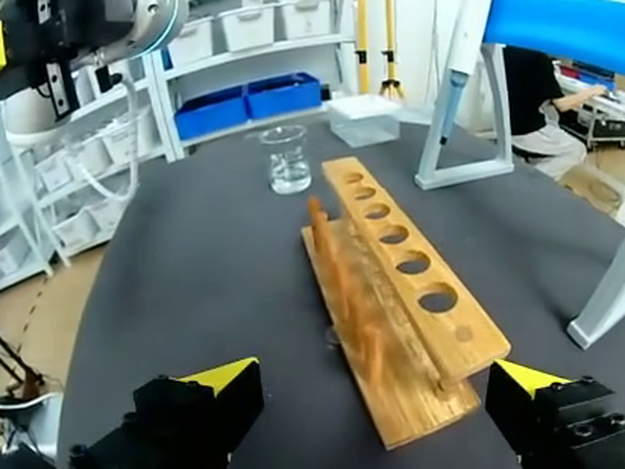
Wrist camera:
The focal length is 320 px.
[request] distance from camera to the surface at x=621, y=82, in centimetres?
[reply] 125.7 cm.
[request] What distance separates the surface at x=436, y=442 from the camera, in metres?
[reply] 0.161 m.
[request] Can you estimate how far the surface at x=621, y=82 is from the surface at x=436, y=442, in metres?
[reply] 2.622 m.
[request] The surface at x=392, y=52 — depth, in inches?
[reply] 69.0 in.
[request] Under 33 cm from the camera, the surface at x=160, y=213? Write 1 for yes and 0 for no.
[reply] 0
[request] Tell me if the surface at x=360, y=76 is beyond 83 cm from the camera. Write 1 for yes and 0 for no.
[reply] 1
